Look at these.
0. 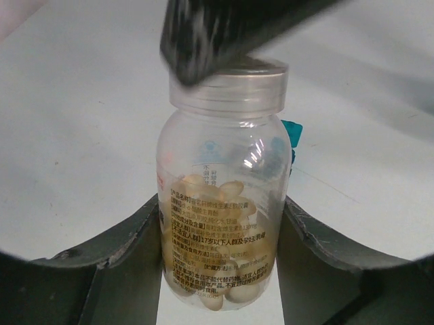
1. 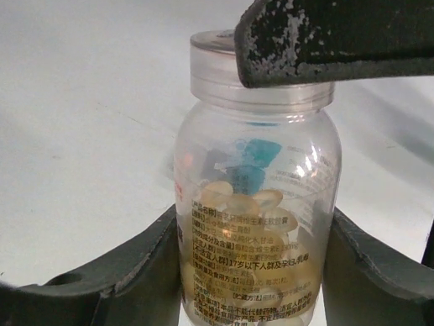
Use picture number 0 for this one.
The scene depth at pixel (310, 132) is 0.379 meters.
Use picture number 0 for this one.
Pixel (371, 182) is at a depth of 0.346 meters.
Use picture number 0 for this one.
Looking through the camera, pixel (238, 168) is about 0.088 meters away.
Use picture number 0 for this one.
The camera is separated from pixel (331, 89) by 0.403 meters.
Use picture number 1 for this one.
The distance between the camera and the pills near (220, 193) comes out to 0.096 meters.
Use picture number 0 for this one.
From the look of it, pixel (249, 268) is 0.102 meters from the camera.
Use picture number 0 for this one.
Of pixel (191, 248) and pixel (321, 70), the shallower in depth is pixel (191, 248).
